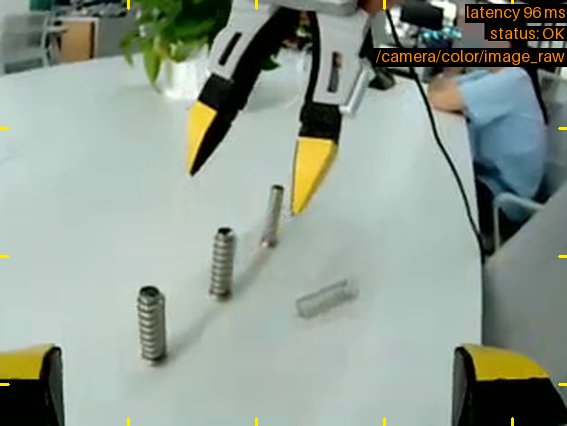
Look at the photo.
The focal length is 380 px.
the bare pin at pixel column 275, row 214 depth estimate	13 inches
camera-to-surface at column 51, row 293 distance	10 inches
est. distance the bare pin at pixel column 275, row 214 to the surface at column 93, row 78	31 inches
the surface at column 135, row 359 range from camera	8 inches
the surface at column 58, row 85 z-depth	30 inches
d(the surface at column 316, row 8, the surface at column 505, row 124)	42 inches
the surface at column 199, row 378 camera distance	8 inches
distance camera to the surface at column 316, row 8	8 inches
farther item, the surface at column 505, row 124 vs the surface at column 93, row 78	the surface at column 505, row 124
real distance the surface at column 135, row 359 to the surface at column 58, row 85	32 inches
